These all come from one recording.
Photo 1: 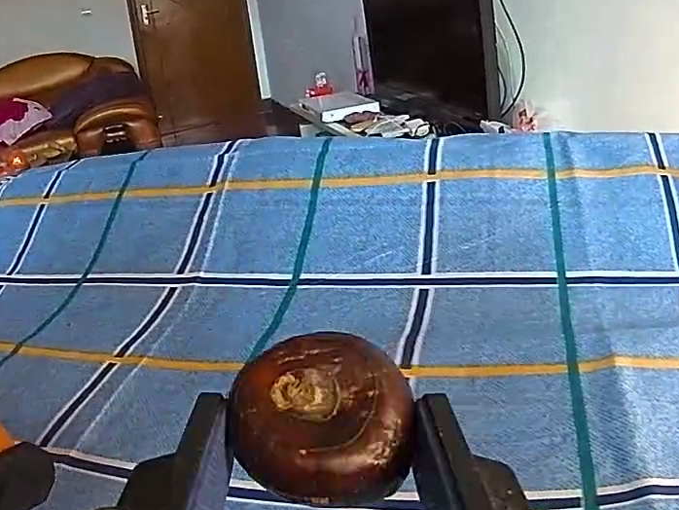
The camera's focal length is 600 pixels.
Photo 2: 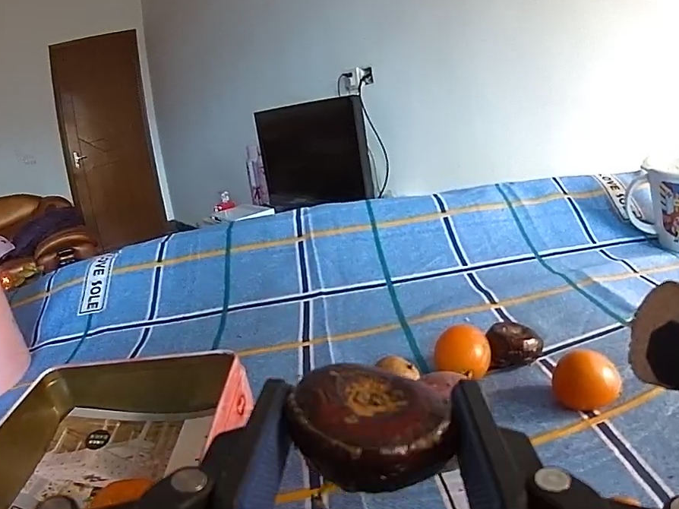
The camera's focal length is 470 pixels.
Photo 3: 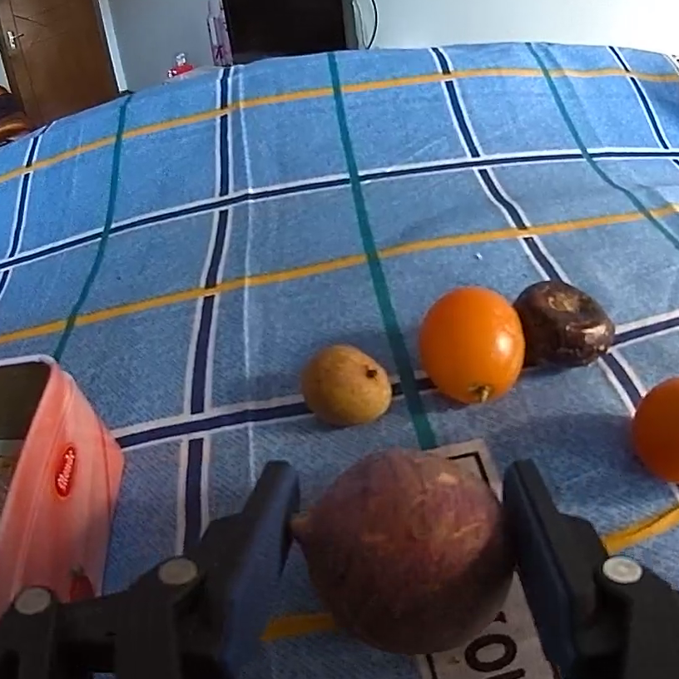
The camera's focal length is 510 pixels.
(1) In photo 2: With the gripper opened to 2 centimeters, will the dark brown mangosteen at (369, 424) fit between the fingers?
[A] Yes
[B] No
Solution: [B]
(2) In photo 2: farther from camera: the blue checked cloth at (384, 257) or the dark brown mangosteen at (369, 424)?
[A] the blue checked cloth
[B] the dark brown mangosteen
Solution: [A]
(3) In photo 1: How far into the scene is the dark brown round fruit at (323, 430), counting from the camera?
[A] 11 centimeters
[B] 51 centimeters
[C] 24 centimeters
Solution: [A]
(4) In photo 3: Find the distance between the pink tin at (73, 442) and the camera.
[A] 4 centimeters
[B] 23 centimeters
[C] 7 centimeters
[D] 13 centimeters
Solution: [D]
